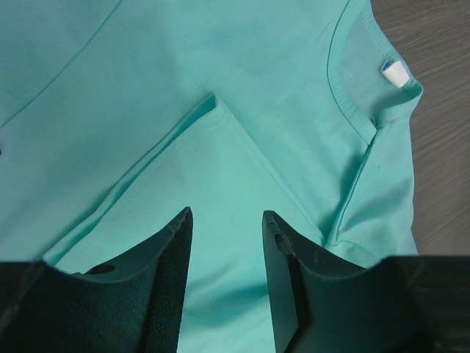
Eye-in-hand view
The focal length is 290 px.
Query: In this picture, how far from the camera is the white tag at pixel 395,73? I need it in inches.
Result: 10.1
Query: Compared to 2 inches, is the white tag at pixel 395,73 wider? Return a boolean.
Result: false
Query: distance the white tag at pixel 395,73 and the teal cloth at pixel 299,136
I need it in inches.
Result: 4.3
